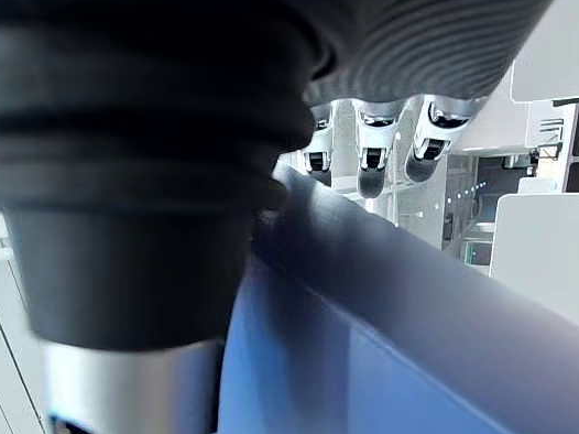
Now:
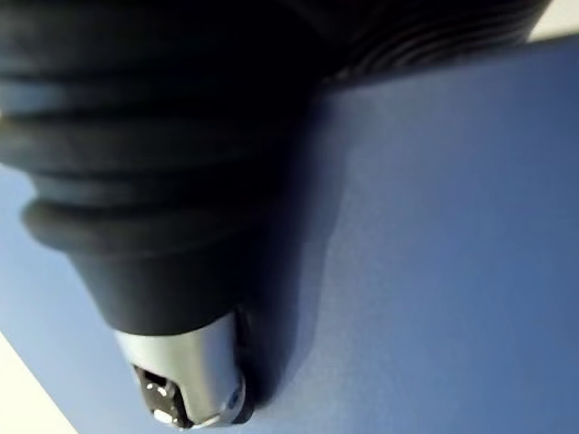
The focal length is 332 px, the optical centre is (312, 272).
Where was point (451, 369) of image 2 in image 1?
out of view
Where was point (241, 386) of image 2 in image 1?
on the gripper
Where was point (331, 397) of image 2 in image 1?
out of view
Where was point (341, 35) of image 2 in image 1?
out of view
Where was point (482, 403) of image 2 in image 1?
out of view
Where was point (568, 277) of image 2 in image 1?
out of view
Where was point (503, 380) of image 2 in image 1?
out of view
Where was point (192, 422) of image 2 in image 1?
on the gripper
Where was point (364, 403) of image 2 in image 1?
out of view
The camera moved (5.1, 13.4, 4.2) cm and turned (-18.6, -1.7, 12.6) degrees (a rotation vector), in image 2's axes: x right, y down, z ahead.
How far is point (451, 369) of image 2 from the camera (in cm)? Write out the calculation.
In image 1: out of view, so can't triangulate
Depth by eye ≈ 8.7 cm
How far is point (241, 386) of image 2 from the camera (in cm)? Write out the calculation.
In image 1: it moves with the camera, so can't triangulate
Depth by eye ≈ 11.1 cm
